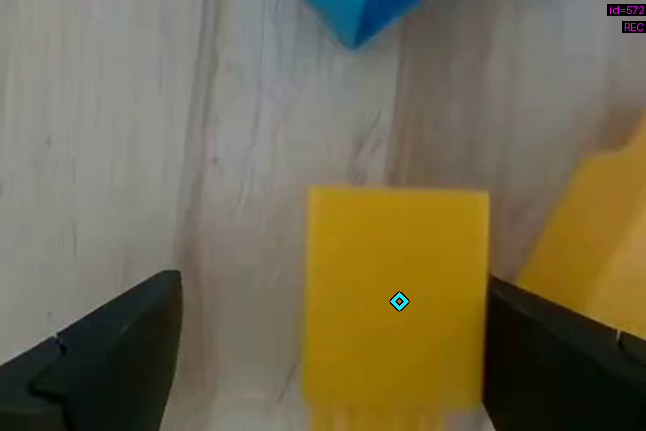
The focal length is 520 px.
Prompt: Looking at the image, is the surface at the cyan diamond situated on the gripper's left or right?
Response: right

